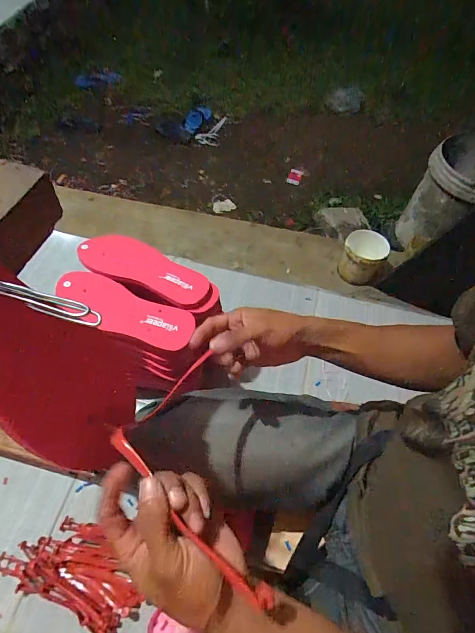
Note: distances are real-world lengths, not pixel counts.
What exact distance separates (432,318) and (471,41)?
2.313ft

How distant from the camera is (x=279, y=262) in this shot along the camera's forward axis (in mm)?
1125

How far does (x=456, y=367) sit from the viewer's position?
0.373 metres

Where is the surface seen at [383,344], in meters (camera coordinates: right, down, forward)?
(0.164, 0.031, 0.380)

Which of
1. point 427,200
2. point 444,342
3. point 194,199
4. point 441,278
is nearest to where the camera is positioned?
point 444,342

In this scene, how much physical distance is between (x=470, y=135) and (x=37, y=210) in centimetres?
130.4

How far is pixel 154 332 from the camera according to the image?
0.537 m

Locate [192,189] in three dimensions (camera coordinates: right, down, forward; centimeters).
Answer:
(-21.7, -61.5, 163.8)

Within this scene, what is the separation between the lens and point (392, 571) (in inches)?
13.52

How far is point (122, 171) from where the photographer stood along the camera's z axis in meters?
1.558

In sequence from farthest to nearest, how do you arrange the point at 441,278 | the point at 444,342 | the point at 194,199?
1. the point at 194,199
2. the point at 441,278
3. the point at 444,342

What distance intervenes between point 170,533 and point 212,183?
160.5cm

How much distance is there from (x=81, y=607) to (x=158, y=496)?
1.615 ft

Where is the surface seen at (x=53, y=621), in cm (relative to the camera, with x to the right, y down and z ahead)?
(-29.6, 49.1, 54.2)

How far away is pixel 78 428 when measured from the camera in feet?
0.802

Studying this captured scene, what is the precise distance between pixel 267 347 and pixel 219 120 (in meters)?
1.621

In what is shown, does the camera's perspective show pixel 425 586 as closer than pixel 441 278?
Yes

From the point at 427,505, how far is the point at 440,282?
0.822m

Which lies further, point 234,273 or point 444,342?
point 234,273

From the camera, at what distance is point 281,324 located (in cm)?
36.1

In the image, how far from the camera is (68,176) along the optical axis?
1573mm

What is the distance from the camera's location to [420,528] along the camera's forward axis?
0.347 m

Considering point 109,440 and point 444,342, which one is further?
point 444,342
